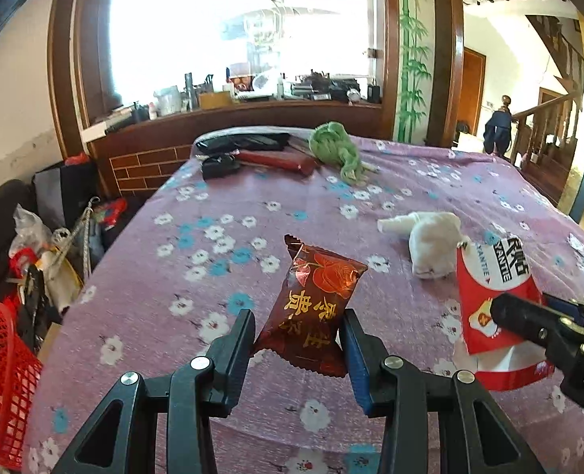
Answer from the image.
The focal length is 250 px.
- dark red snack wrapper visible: Yes.
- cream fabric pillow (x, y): Cream fabric pillow not found.
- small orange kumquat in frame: No.
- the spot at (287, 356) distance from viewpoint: 9.8 cm.
